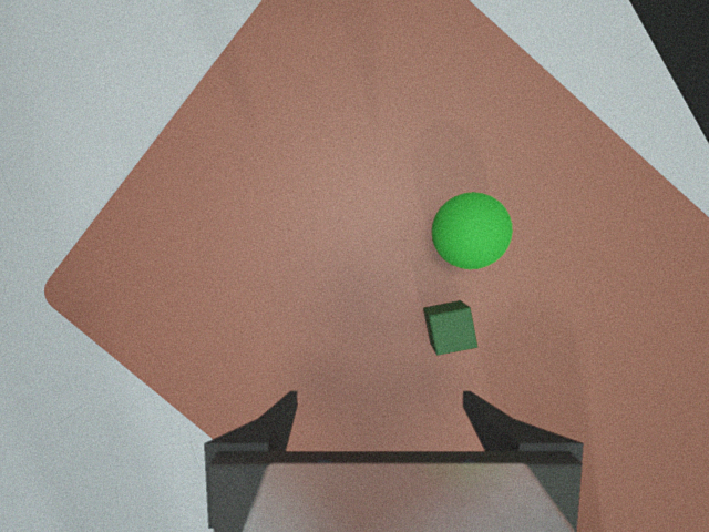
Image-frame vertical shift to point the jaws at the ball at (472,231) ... up
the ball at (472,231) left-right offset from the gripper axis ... right: 0.049 metres
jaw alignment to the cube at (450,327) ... right: 0.044 metres, up: 0.008 metres
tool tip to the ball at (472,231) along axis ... 0.050 metres
